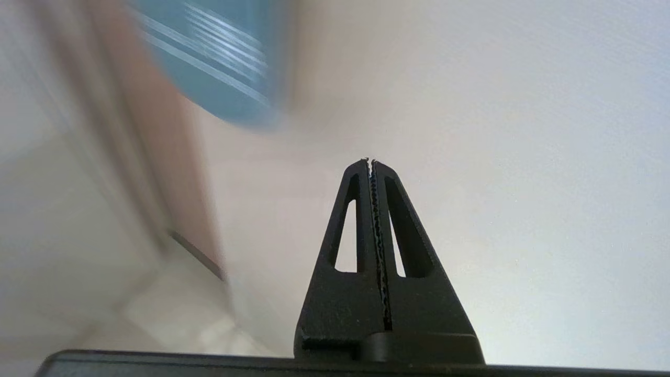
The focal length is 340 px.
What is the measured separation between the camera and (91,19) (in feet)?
1.587

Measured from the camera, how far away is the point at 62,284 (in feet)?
2.276

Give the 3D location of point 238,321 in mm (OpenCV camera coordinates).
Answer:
(-245, 328, 849)

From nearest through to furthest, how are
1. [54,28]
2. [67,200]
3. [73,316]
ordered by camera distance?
[54,28] → [67,200] → [73,316]

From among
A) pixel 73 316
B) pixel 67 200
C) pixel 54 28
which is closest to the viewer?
pixel 54 28

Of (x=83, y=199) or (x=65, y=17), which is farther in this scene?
(x=83, y=199)

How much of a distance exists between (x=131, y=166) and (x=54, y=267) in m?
0.235

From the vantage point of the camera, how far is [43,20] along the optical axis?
1.421ft

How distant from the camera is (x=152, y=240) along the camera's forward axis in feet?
2.904

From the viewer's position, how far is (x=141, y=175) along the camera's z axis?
2.406 feet

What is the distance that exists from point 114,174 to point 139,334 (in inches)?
18.96

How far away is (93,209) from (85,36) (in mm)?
319

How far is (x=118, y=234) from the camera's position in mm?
754

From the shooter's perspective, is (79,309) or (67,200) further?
(79,309)

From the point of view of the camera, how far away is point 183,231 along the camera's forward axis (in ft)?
3.093

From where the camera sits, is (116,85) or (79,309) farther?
(79,309)

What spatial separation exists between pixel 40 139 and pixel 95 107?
0.090m

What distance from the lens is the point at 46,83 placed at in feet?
1.541

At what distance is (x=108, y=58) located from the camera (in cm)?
53.4

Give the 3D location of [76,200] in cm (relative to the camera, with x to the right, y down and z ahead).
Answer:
(-46.4, 1.9, 60.2)

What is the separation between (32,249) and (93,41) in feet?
1.212

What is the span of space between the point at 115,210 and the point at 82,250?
0.097 metres

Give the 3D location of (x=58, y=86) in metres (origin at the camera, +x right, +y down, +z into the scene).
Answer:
(-0.399, -0.148, 0.484)
